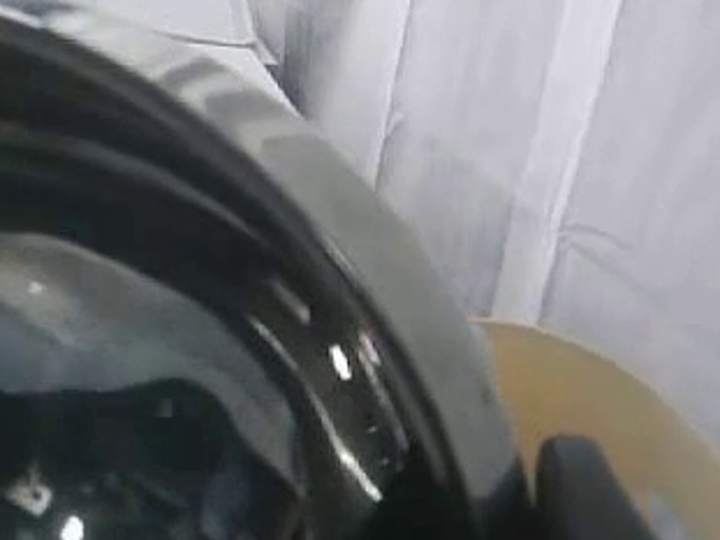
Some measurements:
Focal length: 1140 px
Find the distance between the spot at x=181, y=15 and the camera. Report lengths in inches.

41.1

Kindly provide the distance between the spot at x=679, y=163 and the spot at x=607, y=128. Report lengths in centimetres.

6.3

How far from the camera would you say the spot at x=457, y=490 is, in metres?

0.091

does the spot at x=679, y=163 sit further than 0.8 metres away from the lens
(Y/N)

N.

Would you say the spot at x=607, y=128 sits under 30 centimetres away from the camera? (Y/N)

N.

